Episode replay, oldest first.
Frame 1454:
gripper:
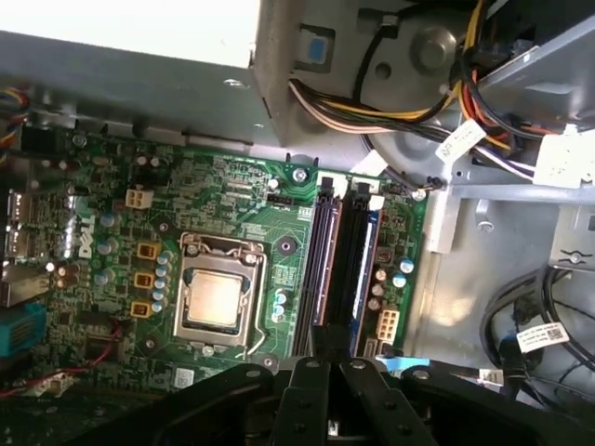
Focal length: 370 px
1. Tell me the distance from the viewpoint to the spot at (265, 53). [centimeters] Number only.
9.1
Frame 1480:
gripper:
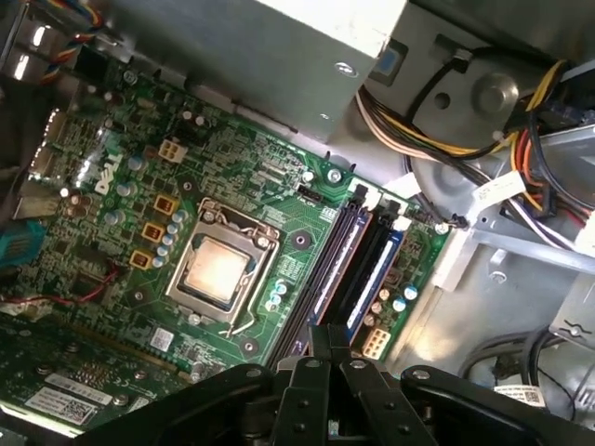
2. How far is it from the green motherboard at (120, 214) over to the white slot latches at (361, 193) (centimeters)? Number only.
14.2
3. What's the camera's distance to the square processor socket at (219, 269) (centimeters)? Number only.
22.0
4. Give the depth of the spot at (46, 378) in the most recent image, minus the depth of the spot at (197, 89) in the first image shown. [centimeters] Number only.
7.4
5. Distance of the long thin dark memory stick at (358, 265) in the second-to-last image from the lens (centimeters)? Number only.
20.7
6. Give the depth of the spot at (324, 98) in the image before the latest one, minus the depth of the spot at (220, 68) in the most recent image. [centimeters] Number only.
5.1
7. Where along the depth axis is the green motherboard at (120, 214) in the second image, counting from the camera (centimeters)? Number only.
21.9
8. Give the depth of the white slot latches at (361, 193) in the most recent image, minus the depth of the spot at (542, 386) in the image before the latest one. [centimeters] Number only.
-3.9
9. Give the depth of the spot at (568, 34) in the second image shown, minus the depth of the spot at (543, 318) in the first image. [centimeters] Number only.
-3.3
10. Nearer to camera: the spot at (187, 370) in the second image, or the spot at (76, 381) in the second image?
spot at (76, 381) in the second image
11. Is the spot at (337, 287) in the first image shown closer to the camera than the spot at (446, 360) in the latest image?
Yes
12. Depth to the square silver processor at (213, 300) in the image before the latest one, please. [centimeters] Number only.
22.1
